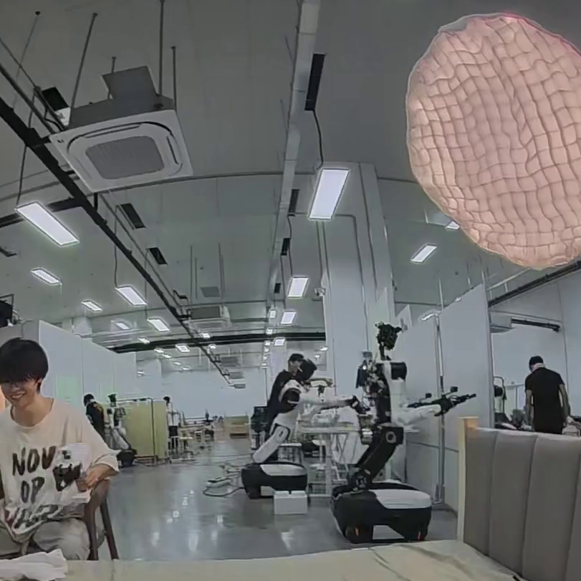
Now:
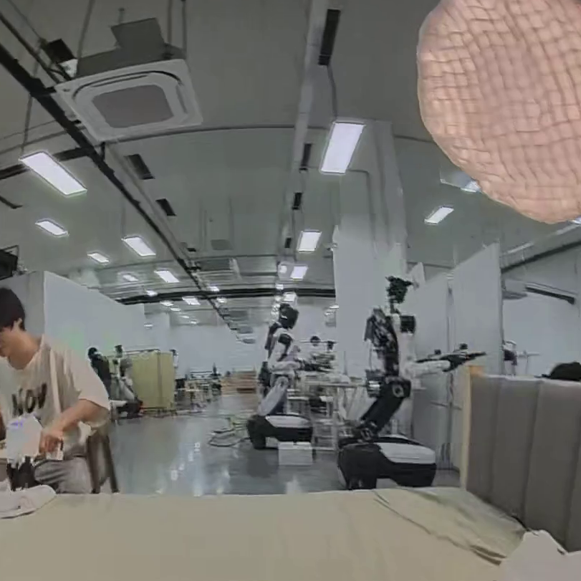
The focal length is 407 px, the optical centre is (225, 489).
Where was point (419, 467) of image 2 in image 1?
[414, 511]
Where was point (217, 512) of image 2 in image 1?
[220, 580]
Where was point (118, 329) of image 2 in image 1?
[111, 377]
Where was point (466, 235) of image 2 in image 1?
[450, 271]
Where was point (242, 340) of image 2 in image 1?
[233, 385]
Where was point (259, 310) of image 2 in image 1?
[250, 355]
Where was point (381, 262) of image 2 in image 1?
[370, 307]
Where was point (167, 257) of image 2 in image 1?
[158, 305]
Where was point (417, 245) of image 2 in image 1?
[403, 284]
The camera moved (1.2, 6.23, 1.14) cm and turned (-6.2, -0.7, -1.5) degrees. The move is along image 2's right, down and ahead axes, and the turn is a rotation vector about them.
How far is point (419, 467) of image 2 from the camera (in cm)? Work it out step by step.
Same point in image 1: (414, 511)
Lens distortion: too large to triangulate
Depth ≈ 255.1 cm
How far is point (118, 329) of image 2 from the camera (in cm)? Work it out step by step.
Same point in image 1: (111, 377)
Lens distortion: too large to triangulate
Depth ≈ 736.4 cm
